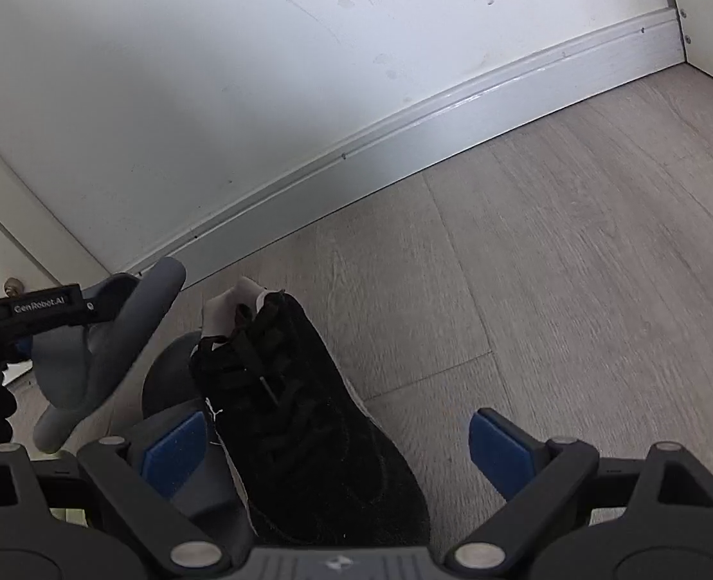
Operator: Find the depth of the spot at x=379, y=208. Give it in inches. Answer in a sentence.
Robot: Seen from the camera, the spot at x=379, y=208 lies at a depth of 19.5in.
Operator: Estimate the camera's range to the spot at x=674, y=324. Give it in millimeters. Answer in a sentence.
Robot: The spot at x=674, y=324 lies at roughly 268mm from the camera.
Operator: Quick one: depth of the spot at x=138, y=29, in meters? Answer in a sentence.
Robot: Seen from the camera, the spot at x=138, y=29 lies at a depth of 0.365m.
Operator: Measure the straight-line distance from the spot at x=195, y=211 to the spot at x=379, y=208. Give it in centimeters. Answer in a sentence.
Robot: Taking depth into account, the spot at x=195, y=211 and the spot at x=379, y=208 are 20.0cm apart.
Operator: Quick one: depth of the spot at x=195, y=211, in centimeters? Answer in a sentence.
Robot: The spot at x=195, y=211 has a depth from the camera of 49.5cm.
